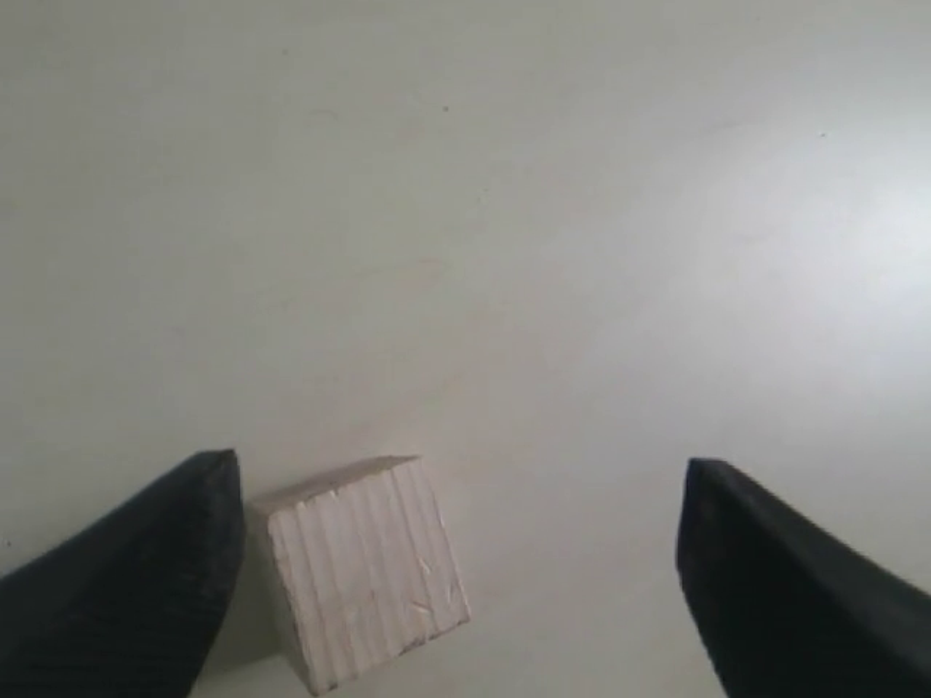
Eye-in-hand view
What distance along the pointing axis separates the jaws from the small pale cube? Report lengths in cm. No need to be exact. Return JSON.
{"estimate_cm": 6}
In end-effector terms, how much left/right and up/down until the tool tip points at the small pale cube? Report lengths in cm. No need to be exact. Return JSON. Positive means right and down.
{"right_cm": -3, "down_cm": 6}
